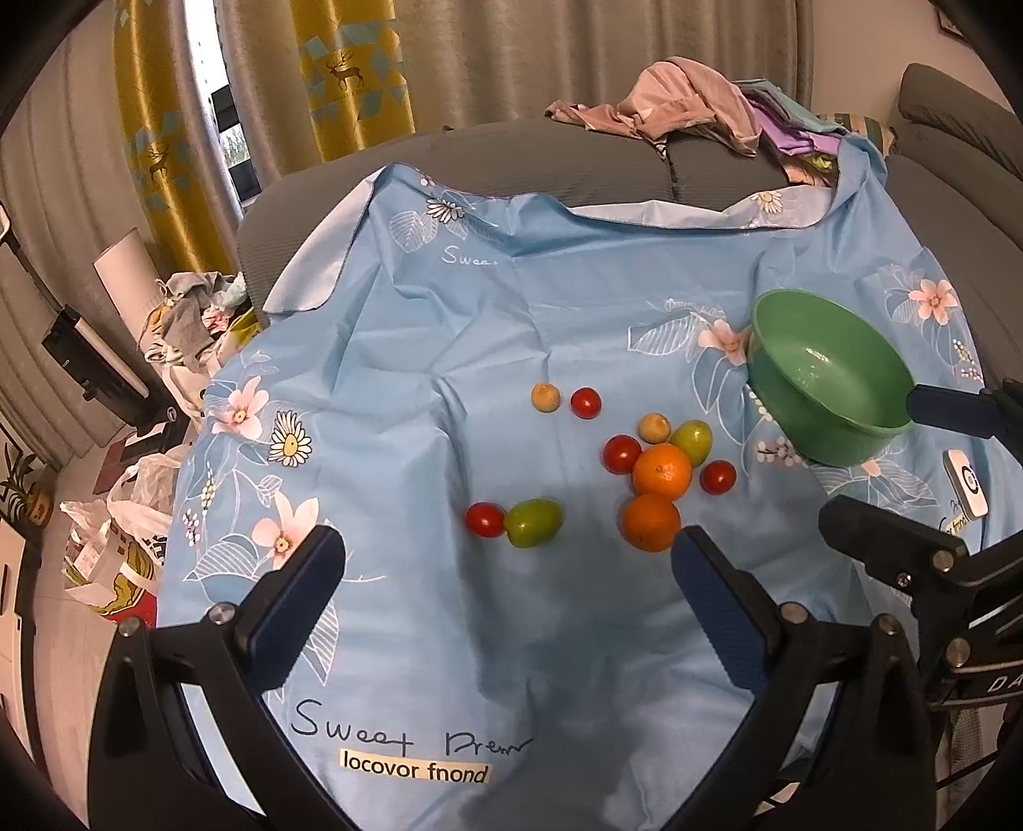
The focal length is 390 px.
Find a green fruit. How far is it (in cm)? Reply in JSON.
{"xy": [531, 523], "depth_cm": 26.2}
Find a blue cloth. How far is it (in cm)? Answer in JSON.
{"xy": [562, 667], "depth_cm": 21.3}
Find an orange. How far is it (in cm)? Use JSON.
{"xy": [651, 520], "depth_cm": 24.8}
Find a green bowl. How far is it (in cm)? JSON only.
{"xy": [825, 373], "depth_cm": 34.9}
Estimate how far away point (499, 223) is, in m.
0.521
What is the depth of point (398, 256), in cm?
51.4
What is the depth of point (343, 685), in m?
0.208
